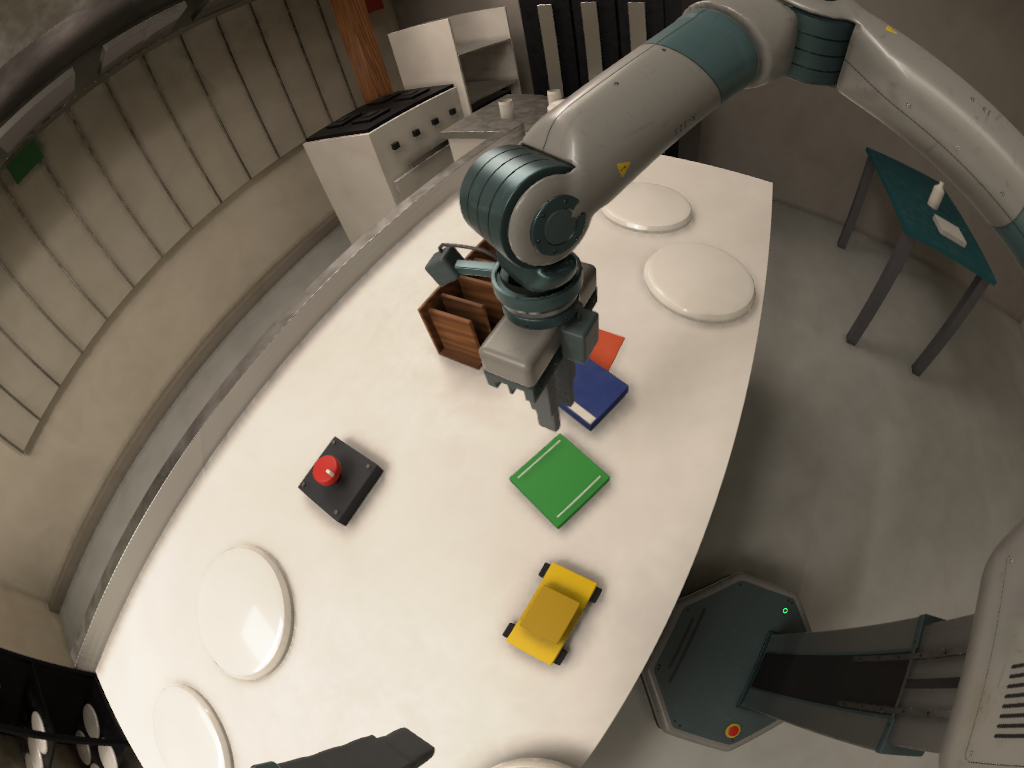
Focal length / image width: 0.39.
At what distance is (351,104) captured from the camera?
8.702 ft

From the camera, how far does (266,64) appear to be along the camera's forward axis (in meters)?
1.846

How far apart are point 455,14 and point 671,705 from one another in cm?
448.8

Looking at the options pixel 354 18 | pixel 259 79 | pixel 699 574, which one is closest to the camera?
pixel 699 574

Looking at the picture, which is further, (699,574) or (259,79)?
(259,79)

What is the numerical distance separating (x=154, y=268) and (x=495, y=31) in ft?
9.924

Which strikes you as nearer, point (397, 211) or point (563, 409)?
point (563, 409)

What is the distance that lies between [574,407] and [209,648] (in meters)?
0.811

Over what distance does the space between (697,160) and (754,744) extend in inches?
136.96

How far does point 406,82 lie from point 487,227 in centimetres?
298.5

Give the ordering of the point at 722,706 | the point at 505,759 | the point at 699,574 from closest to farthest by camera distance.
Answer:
the point at 505,759 → the point at 722,706 → the point at 699,574

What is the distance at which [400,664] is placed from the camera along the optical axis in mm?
466

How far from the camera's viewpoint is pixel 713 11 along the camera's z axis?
0.582 ft

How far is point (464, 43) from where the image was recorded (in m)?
2.377

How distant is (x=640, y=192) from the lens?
99.1cm

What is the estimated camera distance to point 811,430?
1438 millimetres

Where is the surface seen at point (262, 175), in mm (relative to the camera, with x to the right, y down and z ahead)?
(-1932, -1615, 2372)

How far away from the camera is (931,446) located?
1205 mm

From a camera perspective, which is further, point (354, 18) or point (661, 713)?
point (354, 18)

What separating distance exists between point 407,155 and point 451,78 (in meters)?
0.687

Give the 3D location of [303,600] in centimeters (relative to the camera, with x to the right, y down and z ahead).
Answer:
(-34.8, 36.2, 53.5)

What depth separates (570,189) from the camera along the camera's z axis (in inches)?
8.31

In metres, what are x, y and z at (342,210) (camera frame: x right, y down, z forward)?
(-1.209, -1.237, 2.485)
